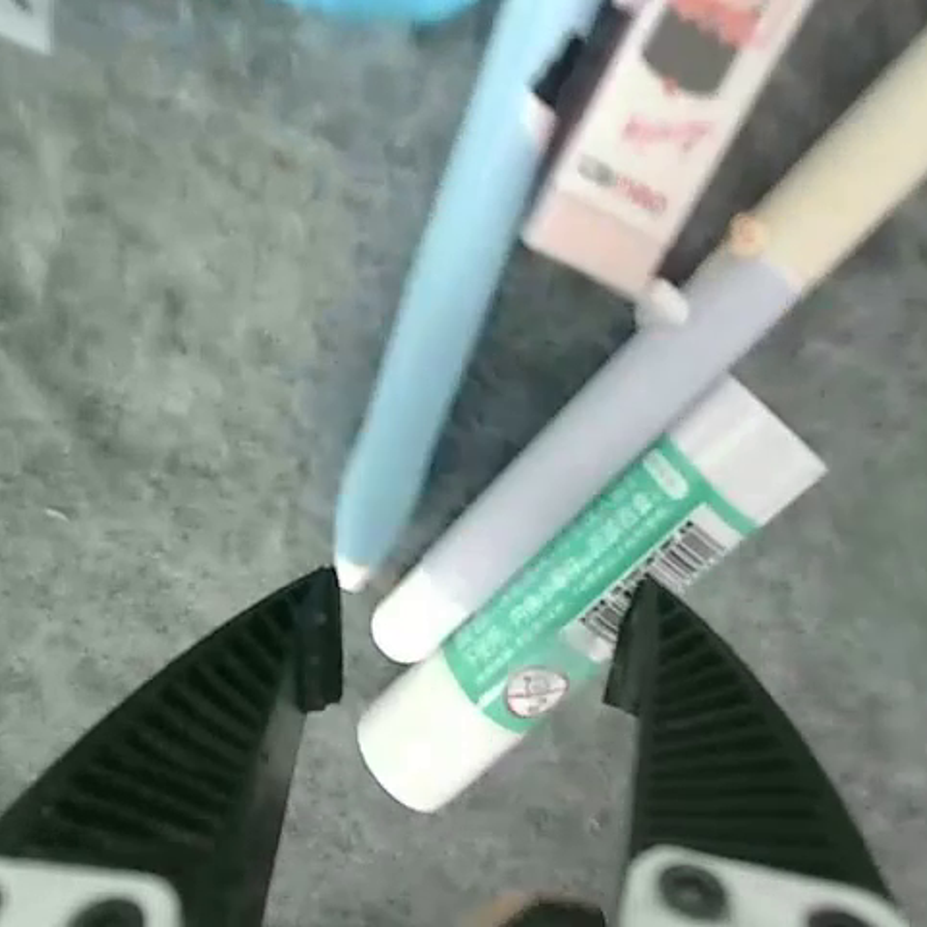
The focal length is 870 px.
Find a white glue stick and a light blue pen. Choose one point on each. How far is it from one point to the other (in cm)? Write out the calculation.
White glue stick: pixel (593, 580), depth ~ 13.8 cm
Light blue pen: pixel (458, 271), depth ~ 11.8 cm
Offset in the image plane ~ 5.0 cm
Depth offset = 13.8 - 11.8 = 2.0 cm
Straight-line distance = sqrt(offset in the image plane**2 + depth offset**2) = sqrt(5.0**2 + 2.0**2) = 5.4 cm
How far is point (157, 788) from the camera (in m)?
0.088
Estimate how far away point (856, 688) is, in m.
0.149
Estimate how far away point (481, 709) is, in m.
0.145
